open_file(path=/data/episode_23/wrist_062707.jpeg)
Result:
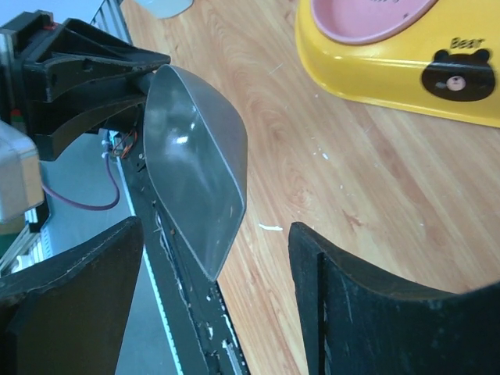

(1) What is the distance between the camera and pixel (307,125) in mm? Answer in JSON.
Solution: {"result_mm": 387}
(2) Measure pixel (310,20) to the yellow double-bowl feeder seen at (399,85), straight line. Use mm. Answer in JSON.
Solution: {"result_mm": 114}
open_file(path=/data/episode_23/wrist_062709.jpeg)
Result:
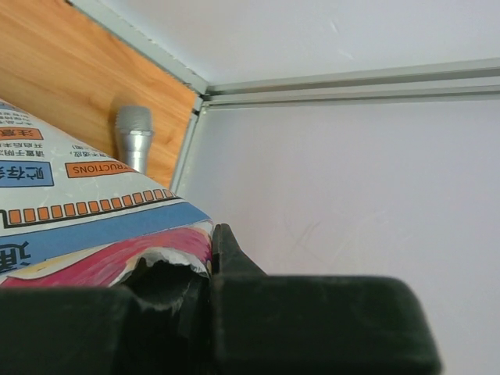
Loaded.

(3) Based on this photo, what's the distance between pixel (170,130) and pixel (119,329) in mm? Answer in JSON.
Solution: {"result_mm": 478}
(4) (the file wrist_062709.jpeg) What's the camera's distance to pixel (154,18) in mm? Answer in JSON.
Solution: {"result_mm": 410}
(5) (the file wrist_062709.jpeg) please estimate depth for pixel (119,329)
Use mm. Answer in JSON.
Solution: {"result_mm": 35}
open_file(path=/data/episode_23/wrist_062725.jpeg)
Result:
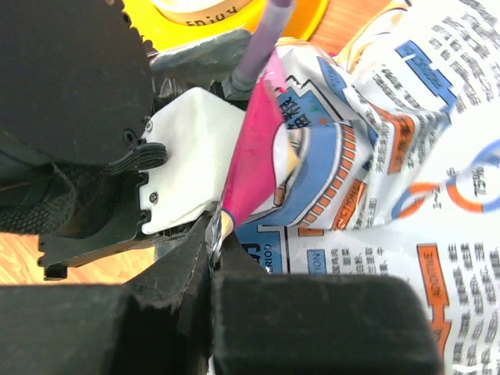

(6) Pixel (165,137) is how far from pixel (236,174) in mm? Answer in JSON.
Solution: {"result_mm": 55}
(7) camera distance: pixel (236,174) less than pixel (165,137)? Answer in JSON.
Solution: {"result": true}
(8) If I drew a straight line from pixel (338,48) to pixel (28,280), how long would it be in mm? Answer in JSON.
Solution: {"result_mm": 405}
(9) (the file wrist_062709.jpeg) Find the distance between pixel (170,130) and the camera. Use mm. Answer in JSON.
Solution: {"result_mm": 491}
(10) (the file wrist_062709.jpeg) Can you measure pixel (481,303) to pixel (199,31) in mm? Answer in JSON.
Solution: {"result_mm": 421}
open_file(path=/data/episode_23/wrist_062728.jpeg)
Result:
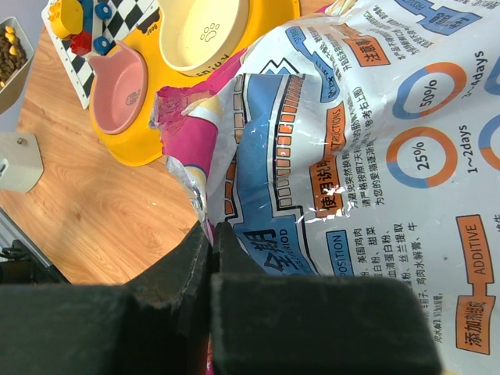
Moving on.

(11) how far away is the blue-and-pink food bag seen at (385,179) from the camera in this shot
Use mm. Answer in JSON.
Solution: {"result_mm": 143}
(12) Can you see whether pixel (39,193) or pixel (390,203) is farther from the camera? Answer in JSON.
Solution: {"result": "pixel (39,193)"}
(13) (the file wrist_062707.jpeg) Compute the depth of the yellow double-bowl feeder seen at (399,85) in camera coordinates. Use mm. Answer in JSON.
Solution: {"result_mm": 306}
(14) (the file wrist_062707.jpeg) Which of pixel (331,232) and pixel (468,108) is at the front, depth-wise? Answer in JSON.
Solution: {"result": "pixel (468,108)"}
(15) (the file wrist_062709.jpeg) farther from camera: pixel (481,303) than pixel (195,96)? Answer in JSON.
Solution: {"result": false}
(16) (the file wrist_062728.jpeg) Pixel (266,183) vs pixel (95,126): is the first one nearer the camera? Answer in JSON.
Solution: {"result": true}
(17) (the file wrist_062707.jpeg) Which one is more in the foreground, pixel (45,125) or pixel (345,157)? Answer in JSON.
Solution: {"result": "pixel (45,125)"}
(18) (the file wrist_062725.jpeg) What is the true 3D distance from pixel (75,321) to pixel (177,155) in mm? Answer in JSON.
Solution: {"result_mm": 128}
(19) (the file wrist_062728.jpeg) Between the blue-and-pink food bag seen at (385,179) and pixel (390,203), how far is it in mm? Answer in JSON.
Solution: {"result_mm": 10}
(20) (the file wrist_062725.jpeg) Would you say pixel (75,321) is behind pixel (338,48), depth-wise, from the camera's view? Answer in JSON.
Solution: {"result": false}
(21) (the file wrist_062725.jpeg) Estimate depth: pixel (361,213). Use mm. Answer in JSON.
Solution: {"result_mm": 150}
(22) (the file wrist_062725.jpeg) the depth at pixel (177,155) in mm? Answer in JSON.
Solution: {"result_mm": 154}
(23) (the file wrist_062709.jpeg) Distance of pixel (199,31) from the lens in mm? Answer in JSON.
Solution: {"result_mm": 415}
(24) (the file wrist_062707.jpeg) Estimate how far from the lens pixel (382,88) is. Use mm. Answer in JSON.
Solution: {"result_mm": 321}
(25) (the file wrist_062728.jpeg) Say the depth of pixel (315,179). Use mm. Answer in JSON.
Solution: {"result_mm": 148}
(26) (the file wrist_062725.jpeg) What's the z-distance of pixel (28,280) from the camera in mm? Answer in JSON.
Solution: {"result_mm": 359}
